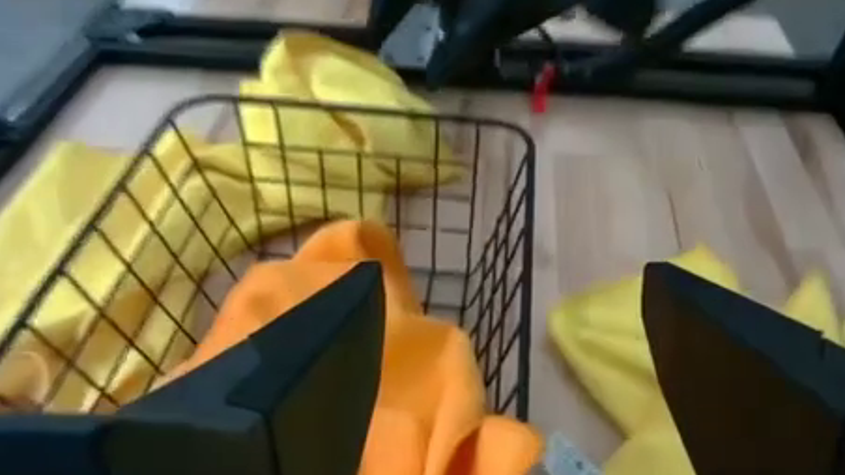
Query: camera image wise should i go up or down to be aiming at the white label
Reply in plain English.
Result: To aim directly at the white label, the end effector must shift, in its own camera frame, down.
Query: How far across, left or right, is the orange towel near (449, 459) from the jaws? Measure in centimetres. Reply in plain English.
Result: Compared with the fingertips, the orange towel near (449, 459) sits off to the side by 1.5 cm left.
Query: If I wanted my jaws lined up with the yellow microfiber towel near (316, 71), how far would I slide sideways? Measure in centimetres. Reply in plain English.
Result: The horizontal offset in the image from the tool tip to the yellow microfiber towel near (316, 71) is 13.3 cm left.
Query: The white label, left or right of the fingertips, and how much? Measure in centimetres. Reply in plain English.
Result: The left/right displacement of the white label relative to the tool tip is 5.0 cm right.
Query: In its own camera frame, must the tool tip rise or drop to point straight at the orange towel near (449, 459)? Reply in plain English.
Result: Per the wrist feed, pointing the jaws at the orange towel near (449, 459) needs a move down.
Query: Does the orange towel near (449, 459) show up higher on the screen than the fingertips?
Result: No.
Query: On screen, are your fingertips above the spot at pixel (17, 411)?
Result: Yes.
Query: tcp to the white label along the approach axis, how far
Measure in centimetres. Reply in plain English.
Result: Ignoring sideways offset, the white label is ahead of the fingertips along the tool axis by 15.3 cm.
